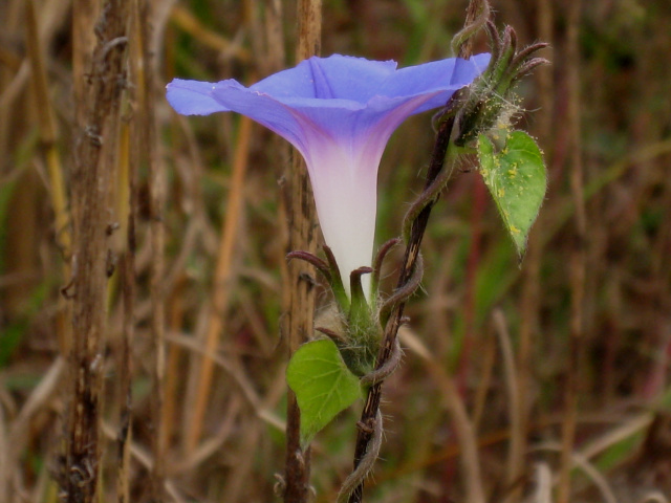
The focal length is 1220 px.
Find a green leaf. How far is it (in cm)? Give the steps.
Position in the image: (515, 181)
Edge pixels: (506, 134), (523, 254)
Span in pixels = √((523 - 506)² + (254 - 134)²) = 121 px
Physical span ≈ 1.4 cm
Distance from the camera = focal length · physical span / span in pixels = 1220 · 1.4 / 121 = 14.1 cm
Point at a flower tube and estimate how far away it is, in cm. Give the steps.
Position in the image: (337, 129)
Edge pixels: (173, 107), (466, 85)
Span in pixels = √((466 - 173)² + (107 - 85)²) = 294 px
Physical span ≈ 3.8 cm
Distance from the camera = focal length · physical span / span in pixels = 1220 · 3.8 / 294 = 15.8 cm
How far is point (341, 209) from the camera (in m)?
0.161
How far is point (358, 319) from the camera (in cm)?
15.5
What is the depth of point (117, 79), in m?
0.185
